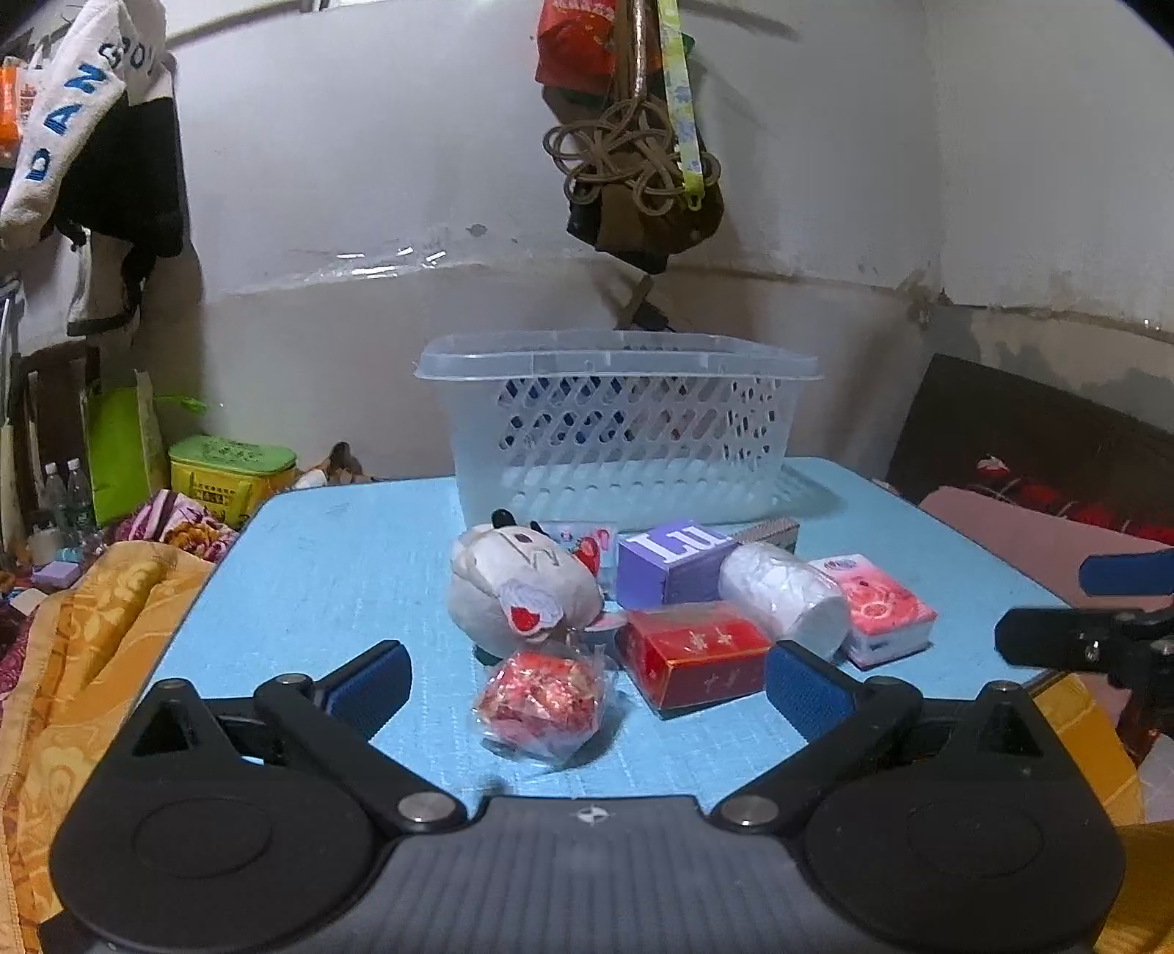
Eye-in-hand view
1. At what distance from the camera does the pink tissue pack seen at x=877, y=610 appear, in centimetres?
24.5 centimetres.
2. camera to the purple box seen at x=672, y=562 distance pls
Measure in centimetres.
26.9 centimetres.
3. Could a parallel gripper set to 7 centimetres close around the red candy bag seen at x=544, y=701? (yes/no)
Yes.
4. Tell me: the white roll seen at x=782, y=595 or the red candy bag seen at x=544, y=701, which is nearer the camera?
The red candy bag.
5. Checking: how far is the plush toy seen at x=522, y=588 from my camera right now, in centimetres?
21.9 centimetres.
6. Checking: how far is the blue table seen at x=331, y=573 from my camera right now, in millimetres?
327 millimetres.
